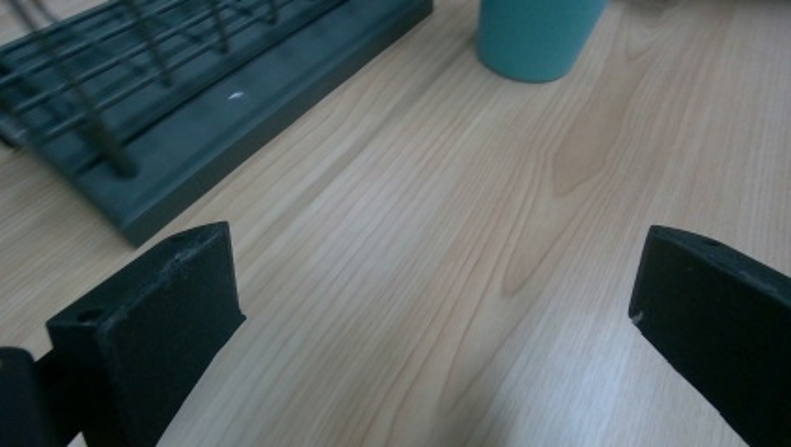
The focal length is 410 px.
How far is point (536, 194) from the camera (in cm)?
18.4
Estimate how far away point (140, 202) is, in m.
0.16
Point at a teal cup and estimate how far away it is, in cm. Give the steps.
Location: (534, 32)
Edges: (478, 40), (584, 40)
Size in pixels = 584 − 478 = 106 px
True size ≈ 5.6 cm
Depth = focal length × true size ÷ size in pixels = 410 × 5.6 ÷ 106 = 21.7 cm
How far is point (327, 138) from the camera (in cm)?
20.1
